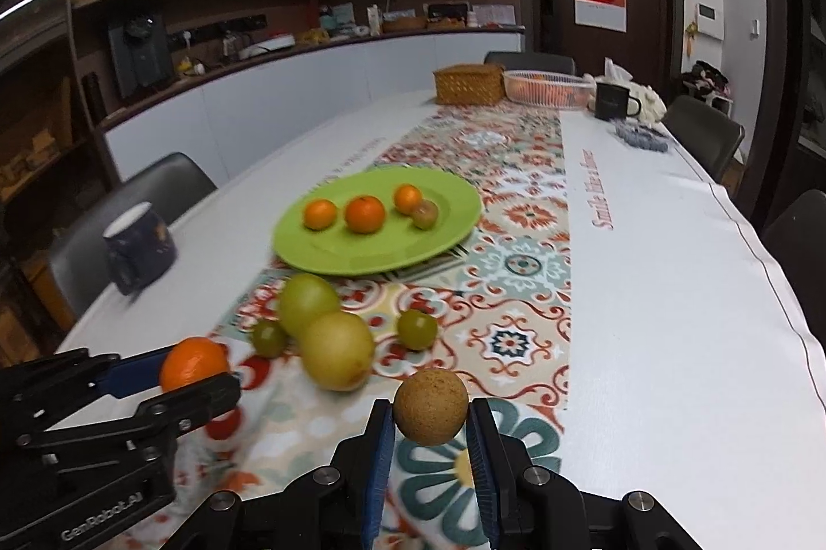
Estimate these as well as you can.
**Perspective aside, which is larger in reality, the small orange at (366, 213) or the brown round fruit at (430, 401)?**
small orange

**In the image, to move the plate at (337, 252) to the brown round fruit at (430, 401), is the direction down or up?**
down

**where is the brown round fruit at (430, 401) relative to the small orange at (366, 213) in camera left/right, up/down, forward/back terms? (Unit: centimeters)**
6 to the right; 12 down; 22 back

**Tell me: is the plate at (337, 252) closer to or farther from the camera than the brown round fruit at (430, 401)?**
farther

